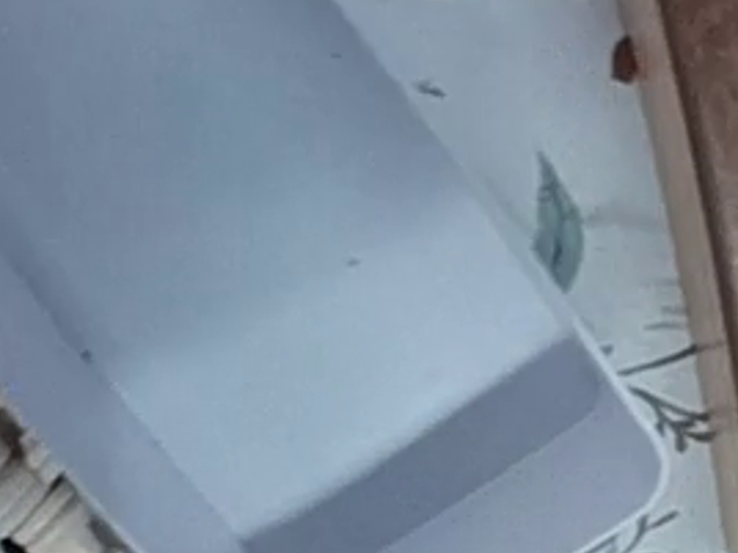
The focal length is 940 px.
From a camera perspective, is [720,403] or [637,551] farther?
[637,551]

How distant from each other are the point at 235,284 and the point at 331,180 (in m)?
0.026

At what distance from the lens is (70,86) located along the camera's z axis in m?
0.161

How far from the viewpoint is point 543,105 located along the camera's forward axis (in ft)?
0.535

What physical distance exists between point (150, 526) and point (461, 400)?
6.2cm

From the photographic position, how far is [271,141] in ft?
0.538

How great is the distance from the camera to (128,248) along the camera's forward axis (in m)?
0.168

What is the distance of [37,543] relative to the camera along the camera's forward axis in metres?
0.167

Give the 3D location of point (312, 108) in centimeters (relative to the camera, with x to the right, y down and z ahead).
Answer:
(-1.0, -2.9, 16.3)

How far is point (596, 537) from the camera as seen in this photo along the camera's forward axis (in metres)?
0.142

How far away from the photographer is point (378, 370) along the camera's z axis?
0.173m

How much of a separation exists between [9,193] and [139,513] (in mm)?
63

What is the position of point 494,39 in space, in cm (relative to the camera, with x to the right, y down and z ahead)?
(2.2, -4.2, 16.0)

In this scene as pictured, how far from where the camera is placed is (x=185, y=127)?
163mm

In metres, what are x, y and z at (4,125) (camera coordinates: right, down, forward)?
(-0.067, -0.028, 0.163)

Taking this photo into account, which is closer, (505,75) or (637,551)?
(505,75)

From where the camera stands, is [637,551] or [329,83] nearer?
[329,83]

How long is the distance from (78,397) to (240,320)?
0.033m

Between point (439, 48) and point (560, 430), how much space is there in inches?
2.97

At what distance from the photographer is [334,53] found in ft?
0.526

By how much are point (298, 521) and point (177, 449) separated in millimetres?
28
